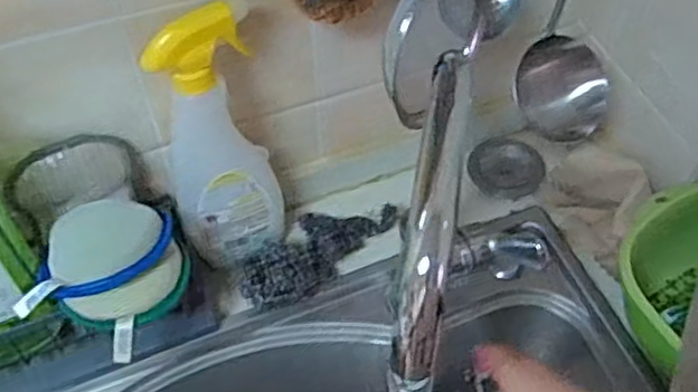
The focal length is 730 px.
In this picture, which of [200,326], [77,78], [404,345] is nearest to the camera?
[404,345]

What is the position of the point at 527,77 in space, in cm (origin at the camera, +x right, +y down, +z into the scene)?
(16.1, -10.7, 64.4)

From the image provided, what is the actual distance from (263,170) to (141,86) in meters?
0.13

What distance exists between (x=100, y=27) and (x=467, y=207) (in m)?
0.42

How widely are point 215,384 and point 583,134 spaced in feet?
1.49

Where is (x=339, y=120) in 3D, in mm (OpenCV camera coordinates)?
(-9, -76, 726)

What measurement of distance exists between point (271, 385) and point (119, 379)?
18.7 centimetres

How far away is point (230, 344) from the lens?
0.70m

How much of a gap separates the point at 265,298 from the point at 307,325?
0.221 ft

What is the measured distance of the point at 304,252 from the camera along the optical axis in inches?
27.53

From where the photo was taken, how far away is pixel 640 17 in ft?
2.16

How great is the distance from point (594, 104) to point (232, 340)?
0.40m

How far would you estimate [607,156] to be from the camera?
720 millimetres

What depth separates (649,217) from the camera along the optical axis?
644mm

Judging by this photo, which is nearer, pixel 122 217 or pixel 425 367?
pixel 425 367

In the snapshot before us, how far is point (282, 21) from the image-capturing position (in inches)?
23.45

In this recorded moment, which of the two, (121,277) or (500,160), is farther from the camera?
(500,160)

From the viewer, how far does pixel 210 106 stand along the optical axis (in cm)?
57.6

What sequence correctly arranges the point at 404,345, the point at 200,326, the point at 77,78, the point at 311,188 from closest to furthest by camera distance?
1. the point at 404,345
2. the point at 77,78
3. the point at 200,326
4. the point at 311,188

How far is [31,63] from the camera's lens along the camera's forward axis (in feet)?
1.81

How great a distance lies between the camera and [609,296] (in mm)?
713

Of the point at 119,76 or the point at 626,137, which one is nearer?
the point at 119,76

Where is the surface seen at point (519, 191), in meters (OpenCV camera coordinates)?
(0.186, -0.005, 0.785)
